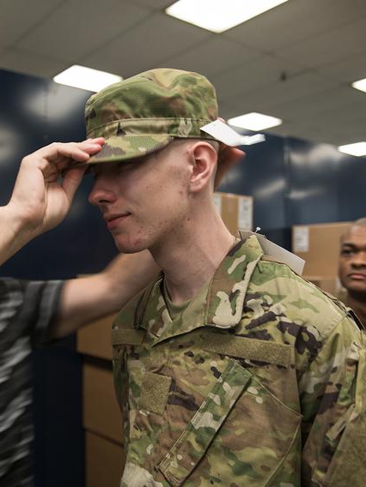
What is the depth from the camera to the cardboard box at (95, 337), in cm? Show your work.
Edge pixels: (109, 315), (109, 360)
Actual span parallel to the image plane ≈ 21.8 cm
Span in pixels = 360 − 315 = 45 px
Focal length ≈ 460 px
Distance = focal length × actual span ÷ span in pixels = 460 × 21.8 ÷ 45 = 222.8 cm
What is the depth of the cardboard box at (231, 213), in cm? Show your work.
Edge pixels: (234, 194), (235, 234)
Actual span parallel to the image plane ≈ 24.3 cm
Span in pixels = √((235 − 234)² + (234 − 194)²) = 40 px
Distance = focal length × actual span ÷ span in pixels = 460 × 24.3 ÷ 40 = 279.4 cm
